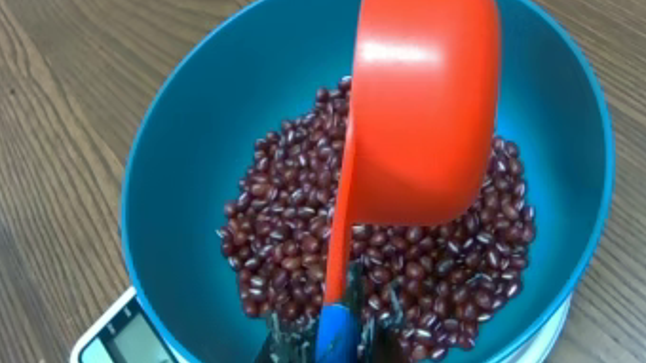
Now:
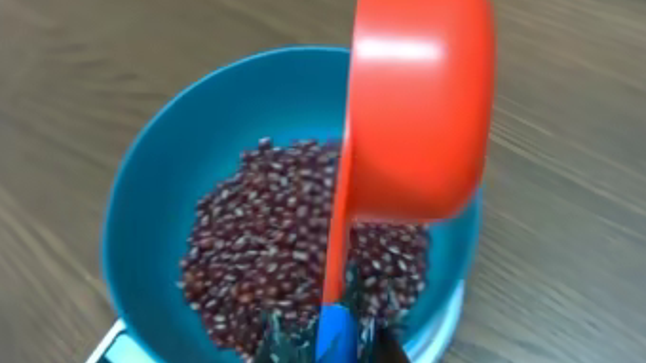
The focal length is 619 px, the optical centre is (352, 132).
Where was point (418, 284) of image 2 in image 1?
[510, 285]
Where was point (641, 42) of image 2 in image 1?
out of view
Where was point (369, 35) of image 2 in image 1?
moved
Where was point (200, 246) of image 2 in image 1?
[251, 192]
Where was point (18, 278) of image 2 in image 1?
[73, 196]
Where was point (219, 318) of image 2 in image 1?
[257, 281]
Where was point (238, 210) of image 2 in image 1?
[302, 157]
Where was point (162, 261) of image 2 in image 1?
[203, 201]
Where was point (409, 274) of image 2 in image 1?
[499, 271]
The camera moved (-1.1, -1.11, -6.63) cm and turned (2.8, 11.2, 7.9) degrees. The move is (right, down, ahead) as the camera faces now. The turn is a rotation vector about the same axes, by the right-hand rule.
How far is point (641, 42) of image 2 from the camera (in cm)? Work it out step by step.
Same point in image 1: out of view, so can't triangulate
Depth by eye ≈ 41.5 cm
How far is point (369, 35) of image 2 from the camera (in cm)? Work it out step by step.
Same point in image 1: it moved, so can't triangulate
Depth by eye ≈ 12.1 cm
